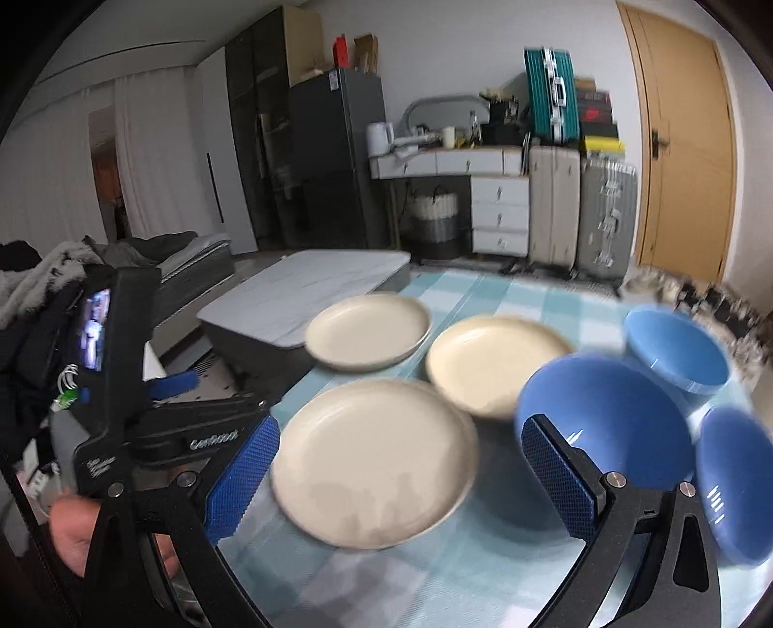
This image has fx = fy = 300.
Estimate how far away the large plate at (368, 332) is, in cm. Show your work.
Real span ≈ 19.1 cm
Edges: (305, 342), (430, 323)
Span in the image = √((430 - 305)² + (342 - 323)²) = 126 px
Distance from the camera = focal length · real span / span in the image = 300 · 19.1 / 126 = 45.5 cm
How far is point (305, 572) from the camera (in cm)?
17.8
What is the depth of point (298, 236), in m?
2.36
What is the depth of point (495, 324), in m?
0.42
